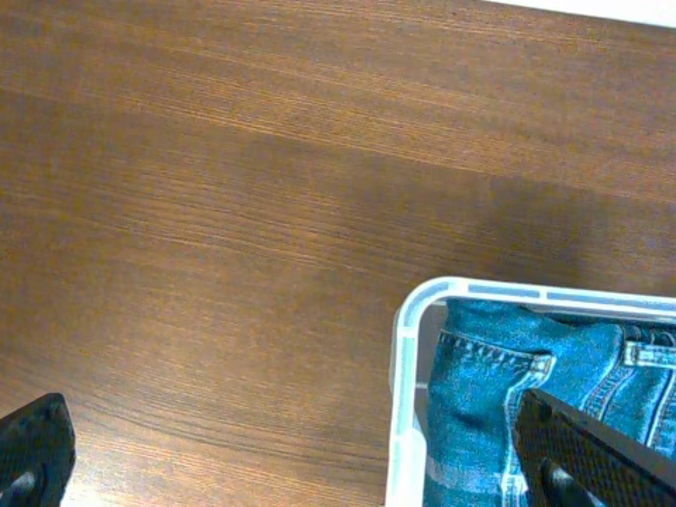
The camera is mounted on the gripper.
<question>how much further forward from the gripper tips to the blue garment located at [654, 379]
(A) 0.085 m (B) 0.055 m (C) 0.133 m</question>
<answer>(C)</answer>
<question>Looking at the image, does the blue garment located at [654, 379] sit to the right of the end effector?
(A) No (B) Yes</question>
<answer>(B)</answer>
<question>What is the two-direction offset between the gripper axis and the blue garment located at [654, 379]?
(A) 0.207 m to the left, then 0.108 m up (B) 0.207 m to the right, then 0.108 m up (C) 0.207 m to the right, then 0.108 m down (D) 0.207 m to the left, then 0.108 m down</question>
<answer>(C)</answer>
